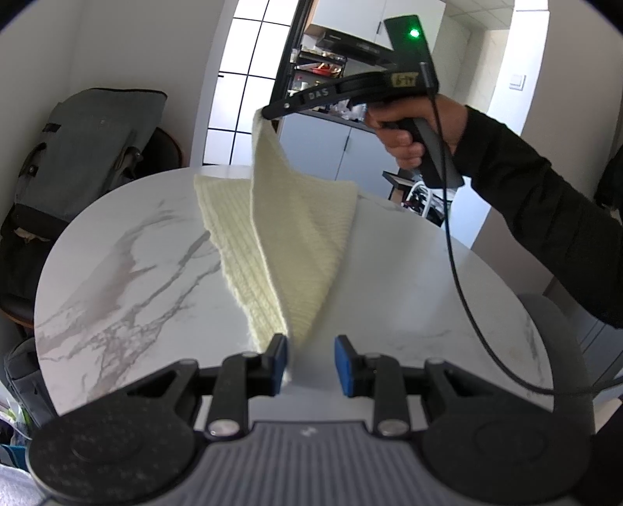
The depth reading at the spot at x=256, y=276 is 229 mm.
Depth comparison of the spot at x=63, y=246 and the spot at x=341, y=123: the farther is the spot at x=341, y=123.
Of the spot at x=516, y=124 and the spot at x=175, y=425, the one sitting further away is the spot at x=516, y=124.
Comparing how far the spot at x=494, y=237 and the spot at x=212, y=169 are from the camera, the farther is the spot at x=494, y=237.
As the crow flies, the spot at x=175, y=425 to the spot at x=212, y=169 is 451 mm.
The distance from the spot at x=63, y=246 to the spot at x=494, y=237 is 1452 mm.
